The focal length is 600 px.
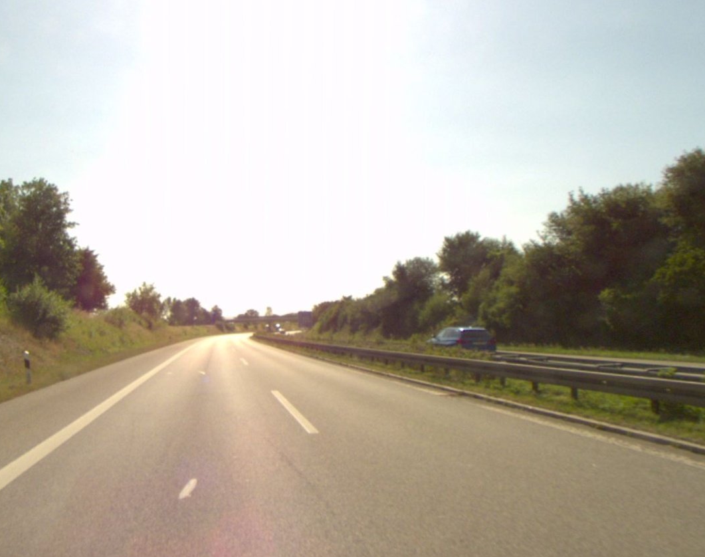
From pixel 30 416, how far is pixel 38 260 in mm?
38114

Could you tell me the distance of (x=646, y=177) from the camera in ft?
139

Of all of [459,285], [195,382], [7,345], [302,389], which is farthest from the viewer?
[459,285]

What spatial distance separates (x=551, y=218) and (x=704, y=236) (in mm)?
14458

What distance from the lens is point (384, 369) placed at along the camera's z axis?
21290 millimetres

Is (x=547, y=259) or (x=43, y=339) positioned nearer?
(x=43, y=339)

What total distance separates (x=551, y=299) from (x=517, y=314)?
11.7 ft

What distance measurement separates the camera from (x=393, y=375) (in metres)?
19.4

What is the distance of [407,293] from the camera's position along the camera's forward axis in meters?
81.7

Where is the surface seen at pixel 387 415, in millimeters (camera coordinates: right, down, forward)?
(498, 2466, 11098)

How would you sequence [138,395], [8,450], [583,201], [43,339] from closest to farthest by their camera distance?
1. [8,450]
2. [138,395]
3. [43,339]
4. [583,201]

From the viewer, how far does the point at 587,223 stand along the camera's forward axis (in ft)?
132

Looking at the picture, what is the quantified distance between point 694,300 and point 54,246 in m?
41.8

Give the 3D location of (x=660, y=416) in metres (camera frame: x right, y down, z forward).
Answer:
(4.27, 2.07, 9.97)

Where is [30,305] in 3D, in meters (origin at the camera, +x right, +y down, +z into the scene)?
(-19.84, 1.51, 33.66)

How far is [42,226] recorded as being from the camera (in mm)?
46089

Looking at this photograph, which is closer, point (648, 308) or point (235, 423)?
point (235, 423)

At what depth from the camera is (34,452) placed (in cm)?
731

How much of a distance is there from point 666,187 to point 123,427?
35389mm

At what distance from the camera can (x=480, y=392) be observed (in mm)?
13874

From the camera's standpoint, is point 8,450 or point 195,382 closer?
point 8,450

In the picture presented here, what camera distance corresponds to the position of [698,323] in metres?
33.9

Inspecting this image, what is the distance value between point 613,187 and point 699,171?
656 cm
